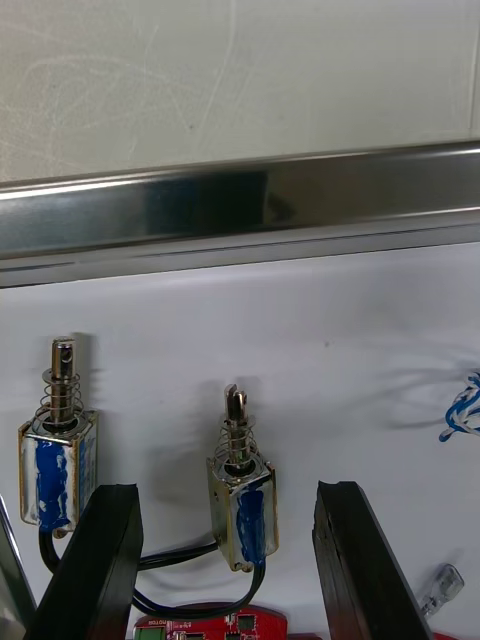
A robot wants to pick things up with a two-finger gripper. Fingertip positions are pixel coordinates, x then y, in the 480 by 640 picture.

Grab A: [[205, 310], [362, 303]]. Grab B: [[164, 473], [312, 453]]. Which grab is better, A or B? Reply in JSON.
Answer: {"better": "B", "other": "misses"}

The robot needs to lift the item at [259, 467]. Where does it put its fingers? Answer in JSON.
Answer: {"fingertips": [[170, 475], [309, 464]]}

